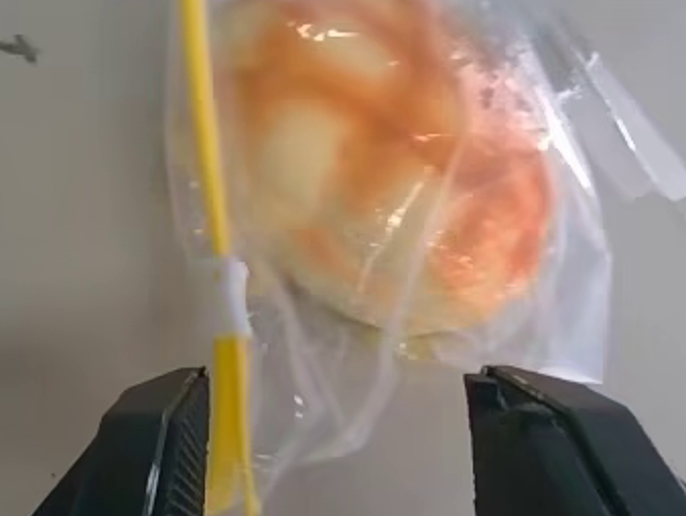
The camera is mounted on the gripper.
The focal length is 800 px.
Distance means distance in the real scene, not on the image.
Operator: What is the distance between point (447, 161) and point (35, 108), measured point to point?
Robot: 8.6 centimetres
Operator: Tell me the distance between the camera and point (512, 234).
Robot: 16.2 centimetres
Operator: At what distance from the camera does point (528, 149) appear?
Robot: 17.4 centimetres
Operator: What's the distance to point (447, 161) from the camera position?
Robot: 15.6 centimetres
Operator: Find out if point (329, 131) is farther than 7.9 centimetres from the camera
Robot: yes
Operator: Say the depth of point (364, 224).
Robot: 14.8 centimetres
